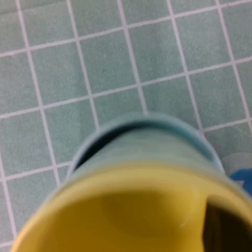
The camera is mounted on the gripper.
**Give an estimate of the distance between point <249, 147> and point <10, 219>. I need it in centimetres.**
19.9

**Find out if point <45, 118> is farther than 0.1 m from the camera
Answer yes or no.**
yes

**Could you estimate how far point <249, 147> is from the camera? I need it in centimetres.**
26.3

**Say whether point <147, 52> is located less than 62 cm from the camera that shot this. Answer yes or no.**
yes

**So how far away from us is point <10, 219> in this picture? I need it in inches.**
9.6

